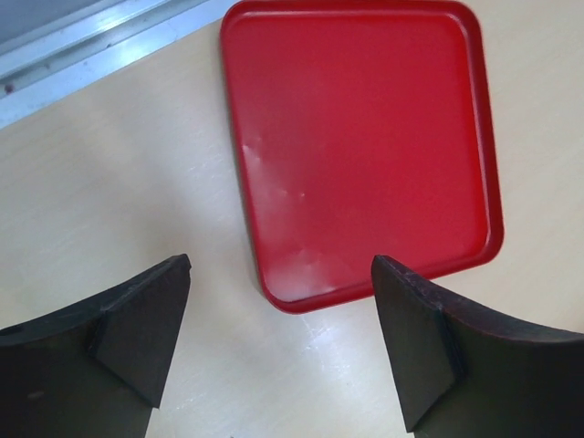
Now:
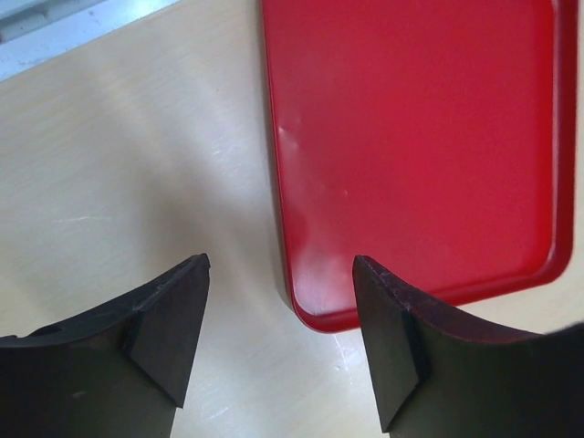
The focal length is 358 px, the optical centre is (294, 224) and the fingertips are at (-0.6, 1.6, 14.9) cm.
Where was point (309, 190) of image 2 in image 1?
[273, 196]
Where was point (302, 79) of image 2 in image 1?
[260, 104]
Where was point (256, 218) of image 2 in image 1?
[229, 223]
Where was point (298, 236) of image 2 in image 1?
[266, 235]
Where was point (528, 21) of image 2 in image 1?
[446, 51]
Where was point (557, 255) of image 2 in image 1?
[493, 239]
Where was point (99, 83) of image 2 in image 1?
[90, 120]
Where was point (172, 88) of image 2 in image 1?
[150, 120]
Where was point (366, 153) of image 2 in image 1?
[319, 162]
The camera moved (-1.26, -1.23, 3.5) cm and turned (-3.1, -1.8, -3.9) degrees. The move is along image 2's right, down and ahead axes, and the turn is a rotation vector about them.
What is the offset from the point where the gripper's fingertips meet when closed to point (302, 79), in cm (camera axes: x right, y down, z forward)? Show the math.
In image 1: (260, 104)
Lens distortion: small
Without the rotation = (260, 104) rotated by (3.1, 1.8, 3.9) degrees = (280, 81)
Parallax in x = 280 - 302 = -22 px
Pixels from centre = 280 - 294 = -14 px
Depth = (focal length * move right - pixels from centre * move ahead) / parallax = (358 * (-1.26) - (-14) * 3.5) / (-22) = (-451.08 - (-49)) / (-22) = -402.08 / (-22) = 18.3 cm
Right of the camera = (x - centre x) * depth / focal length = (302 - 294) * 18.3 / 358 = 0.4 cm
Down from the camera = (y - centre y) * depth / focal length = (79 - 224) * 18.3 / 358 = -7.4 cm
From the fingertips = (right, down, depth) - fingertips = (0.4, -7.4, 18.3) - (-0.6, 1.6, 14.9) = (1.0, -9.0, 3.4) cm
Between the fingers? no
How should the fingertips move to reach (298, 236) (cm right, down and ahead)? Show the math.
In image 1: (266, 235)
Lens distortion: small
Without the rotation = (266, 235) rotated by (3.1, 1.8, 3.9) degrees = (277, 214)
Parallax in y = 214 - 236 = -22 px
Pixels from centre = 214 - 224 = -10 px
Depth = (focal length * move down - pixels from centre * move ahead) / parallax = (358 * (-1.23) - (-10) * 3.5) / (-22) = (-440.34 - (-35)) / (-22) = -405.34 / (-22) = 18.4 cm
Right of the camera = (x - centre x) * depth / focal length = (298 - 294) * 18.4 / 358 = 0.2 cm
Down from the camera = (y - centre y) * depth / focal length = (236 - 224) * 18.4 / 358 = 0.6 cm
From the fingertips = (right, down, depth) - fingertips = (0.2, 0.6, 18.4) - (-0.6, 1.6, 14.9) = (0.8, -1.0, 3.5) cm
Between the fingers? no
